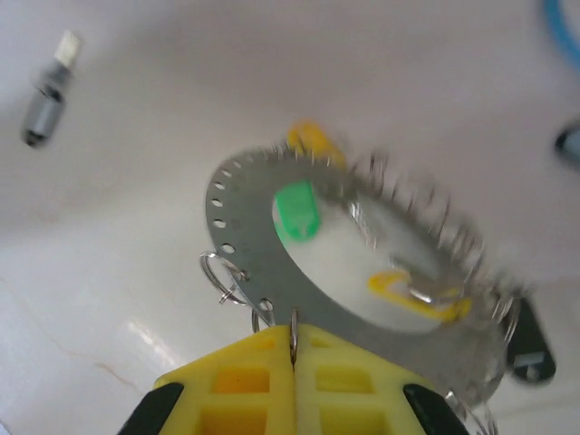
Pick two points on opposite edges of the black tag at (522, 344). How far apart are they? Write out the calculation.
Real size ≈ 2.0 cm
Edge pixels: (508, 350), (543, 336)
Size in the image = √((543 - 508)² + (350 - 336)²) = 38 px
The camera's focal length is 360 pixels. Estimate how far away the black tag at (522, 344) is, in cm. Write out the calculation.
Depth = focal length · real size / size in the image = 360 · 2.0 / 38 = 18.9 cm
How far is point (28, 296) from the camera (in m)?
0.236
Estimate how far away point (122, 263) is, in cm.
23.2
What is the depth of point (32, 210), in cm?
25.5
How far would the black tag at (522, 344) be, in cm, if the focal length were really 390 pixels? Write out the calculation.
Depth = focal length · real size / size in the image = 390 · 2.0 / 38 = 20.5 cm
